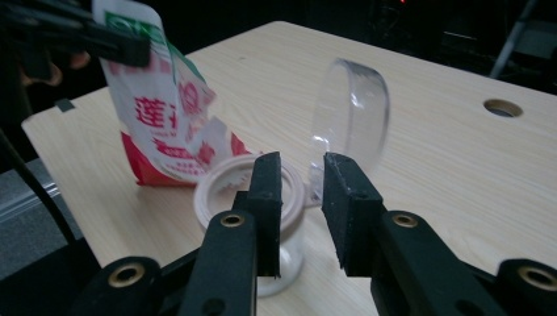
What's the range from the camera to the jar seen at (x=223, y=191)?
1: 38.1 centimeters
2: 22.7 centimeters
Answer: 2
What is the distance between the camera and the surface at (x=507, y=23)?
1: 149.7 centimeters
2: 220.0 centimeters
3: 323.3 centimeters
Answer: 1
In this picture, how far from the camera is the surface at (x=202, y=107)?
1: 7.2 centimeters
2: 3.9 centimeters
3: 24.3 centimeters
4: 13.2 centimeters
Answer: 3
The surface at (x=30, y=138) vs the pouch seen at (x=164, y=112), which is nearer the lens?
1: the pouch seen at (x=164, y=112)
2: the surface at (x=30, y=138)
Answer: 1
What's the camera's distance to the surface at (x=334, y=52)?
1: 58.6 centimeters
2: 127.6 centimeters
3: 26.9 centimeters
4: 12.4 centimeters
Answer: 1
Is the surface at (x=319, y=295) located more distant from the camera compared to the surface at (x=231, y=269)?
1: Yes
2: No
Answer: 1
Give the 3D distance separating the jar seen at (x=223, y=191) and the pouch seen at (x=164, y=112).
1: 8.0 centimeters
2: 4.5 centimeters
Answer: 1
